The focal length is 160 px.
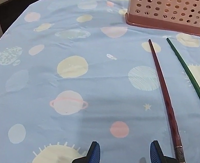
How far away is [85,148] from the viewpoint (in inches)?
5.72

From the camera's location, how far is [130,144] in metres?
0.147

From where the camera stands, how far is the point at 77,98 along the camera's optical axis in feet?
0.620

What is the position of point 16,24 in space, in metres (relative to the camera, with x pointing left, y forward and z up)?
(0.220, 0.352, 0.153)

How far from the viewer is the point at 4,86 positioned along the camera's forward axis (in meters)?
0.207

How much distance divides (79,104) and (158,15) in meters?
0.246

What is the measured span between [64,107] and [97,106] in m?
0.040

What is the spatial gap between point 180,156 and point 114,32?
23.9 cm

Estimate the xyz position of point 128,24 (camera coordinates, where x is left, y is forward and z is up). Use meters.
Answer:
(-0.057, 0.319, 0.122)

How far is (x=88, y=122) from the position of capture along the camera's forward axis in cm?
16.6

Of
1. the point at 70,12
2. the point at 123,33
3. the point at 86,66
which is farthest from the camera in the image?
the point at 70,12

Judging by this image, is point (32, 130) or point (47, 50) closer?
point (32, 130)

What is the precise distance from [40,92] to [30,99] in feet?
0.053

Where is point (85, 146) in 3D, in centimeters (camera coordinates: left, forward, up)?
(1.6, 14.7, -6.3)

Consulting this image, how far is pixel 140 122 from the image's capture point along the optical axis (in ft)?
0.538

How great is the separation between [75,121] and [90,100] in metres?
0.032

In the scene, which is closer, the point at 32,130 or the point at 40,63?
the point at 32,130

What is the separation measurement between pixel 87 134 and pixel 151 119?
0.238ft

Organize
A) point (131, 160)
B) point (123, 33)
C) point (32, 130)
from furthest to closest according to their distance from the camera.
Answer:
1. point (123, 33)
2. point (32, 130)
3. point (131, 160)

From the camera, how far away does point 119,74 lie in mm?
216

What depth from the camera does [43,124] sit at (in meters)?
0.165

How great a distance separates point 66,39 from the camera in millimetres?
279

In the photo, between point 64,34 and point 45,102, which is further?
point 64,34
